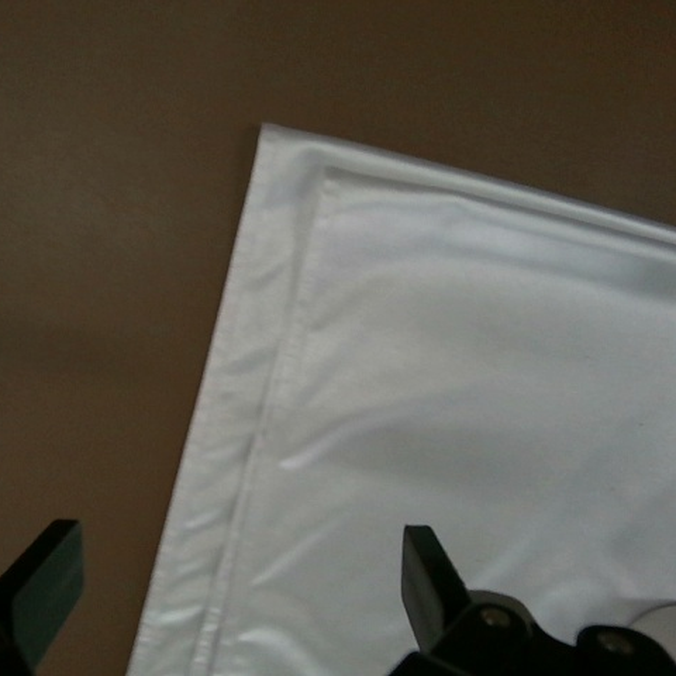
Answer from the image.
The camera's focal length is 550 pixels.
how far left-right is the cloth at (x=468, y=355) relative to the hand
A) left: 132 millimeters
B) right: 132 millimeters
Answer: B) right: 132 millimeters
How much up or down, in gripper terms, separates the jaws' aim from the cloth at (x=468, y=355)?
A) down: 38 millimeters
B) up: 38 millimeters
Answer: B) up: 38 millimeters
gripper pushed 500 millimeters where it points... still short of the cloth at (x=468, y=355)?
A) Yes
B) No
Answer: B) No
